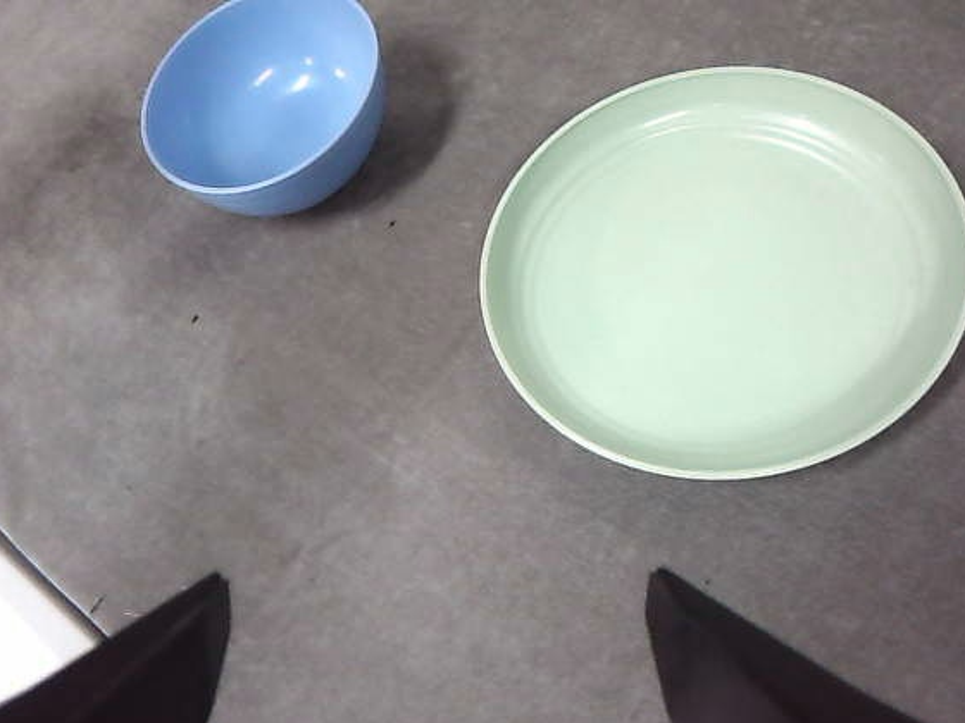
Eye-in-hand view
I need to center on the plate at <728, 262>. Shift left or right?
Right.
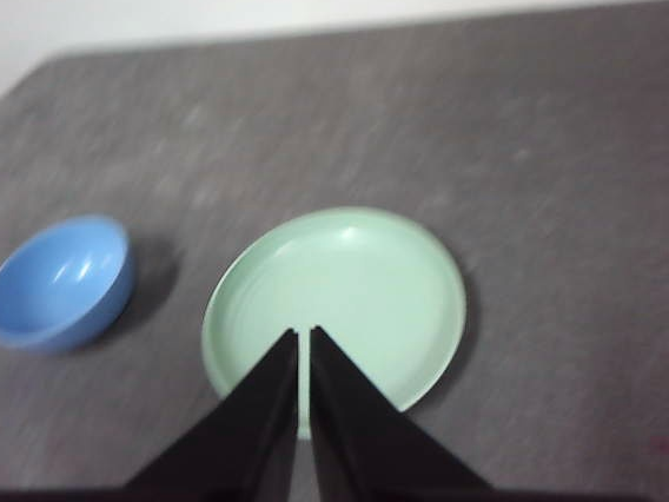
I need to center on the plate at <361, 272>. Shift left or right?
Right.
